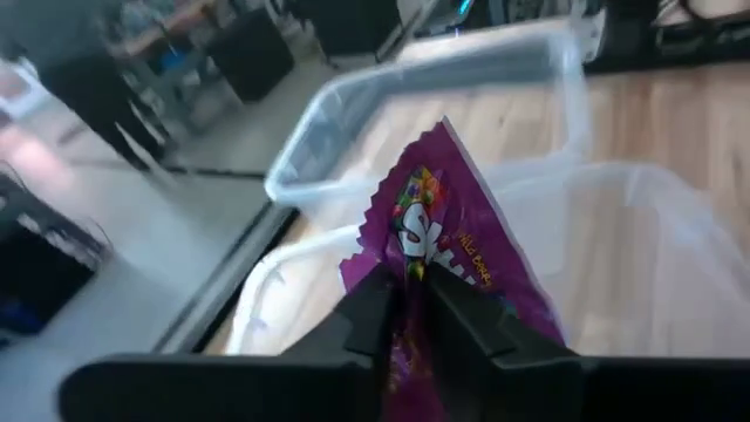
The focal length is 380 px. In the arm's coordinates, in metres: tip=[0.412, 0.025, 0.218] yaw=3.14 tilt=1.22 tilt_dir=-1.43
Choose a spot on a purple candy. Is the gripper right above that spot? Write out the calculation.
Purple candy: pixel (451, 251)
Spot straight below the gripper: (412, 280)
Offset right in the image ≈ 0.013 m
Offset up in the image ≈ 0.002 m
Image right, in the arm's axes = (cos(yaw), sin(yaw)) = (cos(3.14), sin(3.14)) = (-1.000, 0.002)
Image up, in the arm's axes = (-sin(yaw), cos(yaw)) = (-0.002, -1.000)
Move = offset right * image right + offset up * image up = 0.013 * (-1.000, 0.002) + 0.002 * (-0.002, -1.000) = (-0.013, -0.002) m
New position = tip + move = (0.412, 0.025) + (-0.013, -0.002) = (0.399, 0.023) m
Length of the move = sqrt((-0.013)^2 + (-0.002)^2) = 0.013 m
Lined up (within 0.02 m)? 0.013 < 0.02, so yes
